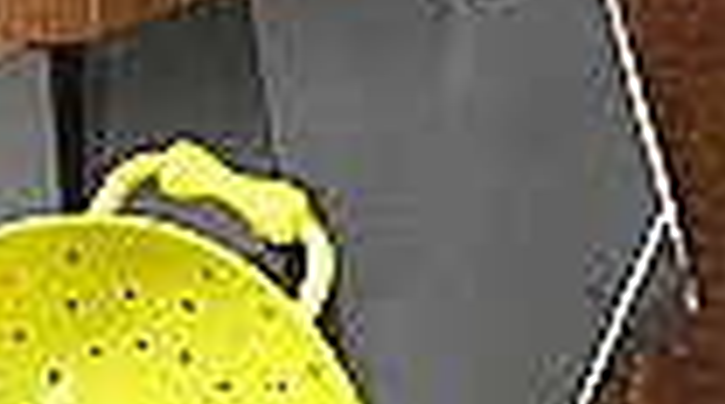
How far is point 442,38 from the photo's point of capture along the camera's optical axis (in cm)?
42.3

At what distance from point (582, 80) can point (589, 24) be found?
34 mm

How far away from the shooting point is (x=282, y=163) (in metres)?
0.44

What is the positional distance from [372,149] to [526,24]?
0.12 metres

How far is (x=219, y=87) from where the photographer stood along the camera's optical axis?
48.4 centimetres

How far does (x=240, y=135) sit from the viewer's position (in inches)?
18.42

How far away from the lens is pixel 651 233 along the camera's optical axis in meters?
0.37

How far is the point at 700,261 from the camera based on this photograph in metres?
0.63

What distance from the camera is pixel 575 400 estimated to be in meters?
0.38

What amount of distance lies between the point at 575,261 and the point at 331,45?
210 mm

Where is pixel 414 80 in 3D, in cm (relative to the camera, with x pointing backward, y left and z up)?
(-42.5, -3.3, 7.9)

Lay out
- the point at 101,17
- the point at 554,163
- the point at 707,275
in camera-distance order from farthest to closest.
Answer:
1. the point at 101,17
2. the point at 707,275
3. the point at 554,163

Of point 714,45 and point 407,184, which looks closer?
point 407,184

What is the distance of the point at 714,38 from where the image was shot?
0.64 m

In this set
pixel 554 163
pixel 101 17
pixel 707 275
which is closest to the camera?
pixel 554 163

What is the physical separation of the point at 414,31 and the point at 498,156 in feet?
0.33

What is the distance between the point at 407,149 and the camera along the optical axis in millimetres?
420

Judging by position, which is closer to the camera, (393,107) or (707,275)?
(393,107)

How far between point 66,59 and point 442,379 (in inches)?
15.45

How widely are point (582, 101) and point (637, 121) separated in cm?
3.3

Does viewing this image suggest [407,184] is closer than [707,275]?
Yes

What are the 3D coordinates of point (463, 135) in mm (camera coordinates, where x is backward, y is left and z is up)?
(-413, -62, 42)

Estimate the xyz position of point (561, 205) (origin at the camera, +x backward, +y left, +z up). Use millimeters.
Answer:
(-394, -116, -3)
